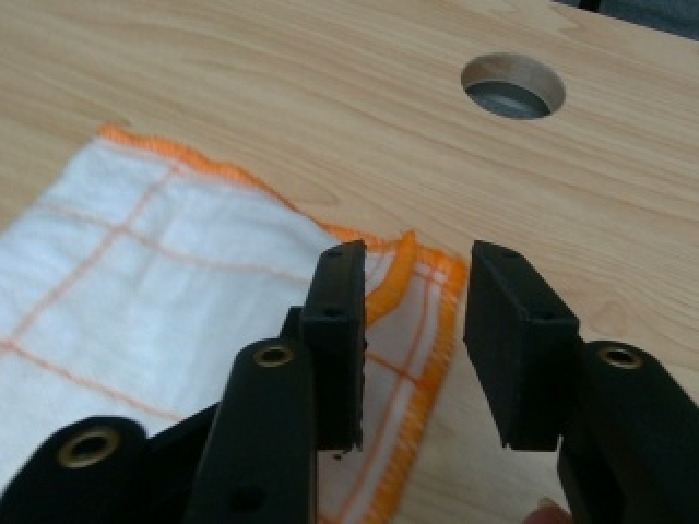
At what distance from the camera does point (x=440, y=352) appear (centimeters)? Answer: 15.0
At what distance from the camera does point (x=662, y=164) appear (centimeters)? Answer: 19.6
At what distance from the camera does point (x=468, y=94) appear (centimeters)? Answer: 23.7
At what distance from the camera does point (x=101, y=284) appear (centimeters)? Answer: 15.4
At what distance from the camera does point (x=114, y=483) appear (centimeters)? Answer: 5.3
